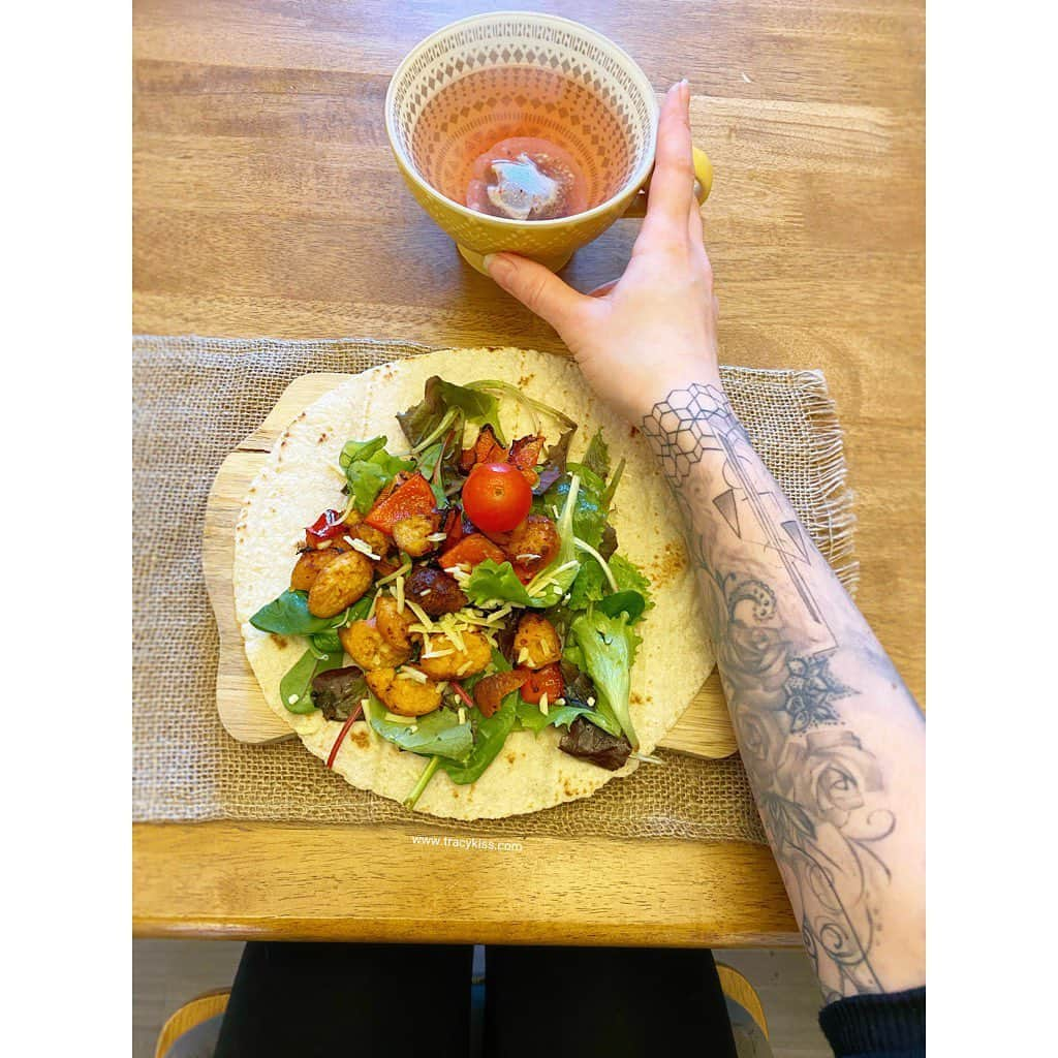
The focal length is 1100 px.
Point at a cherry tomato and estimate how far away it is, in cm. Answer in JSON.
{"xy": [496, 496], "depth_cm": 52.0}
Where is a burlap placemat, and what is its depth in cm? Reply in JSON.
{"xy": [185, 627], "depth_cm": 56.1}
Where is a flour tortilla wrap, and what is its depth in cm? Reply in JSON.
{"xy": [635, 535], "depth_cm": 56.4}
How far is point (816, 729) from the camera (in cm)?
49.1
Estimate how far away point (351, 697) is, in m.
0.531
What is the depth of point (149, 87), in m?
0.627
